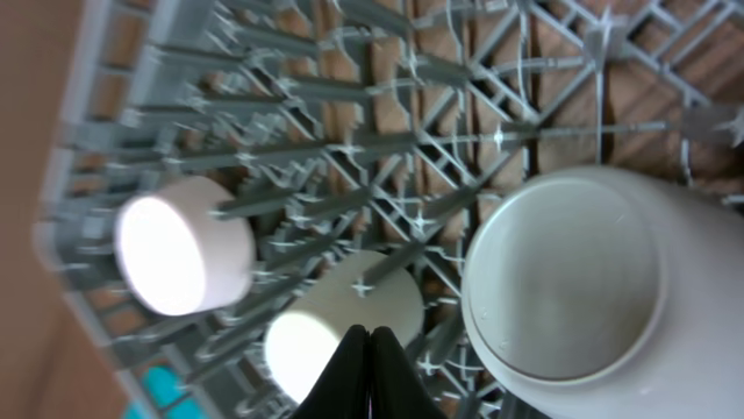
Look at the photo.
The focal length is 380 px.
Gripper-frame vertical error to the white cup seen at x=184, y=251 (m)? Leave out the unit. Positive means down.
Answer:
0.073
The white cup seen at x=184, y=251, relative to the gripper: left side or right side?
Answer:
left
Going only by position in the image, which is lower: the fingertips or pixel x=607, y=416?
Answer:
pixel x=607, y=416
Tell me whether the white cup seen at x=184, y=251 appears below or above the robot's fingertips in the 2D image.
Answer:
above
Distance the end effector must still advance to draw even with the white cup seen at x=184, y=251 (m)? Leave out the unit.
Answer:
0.166
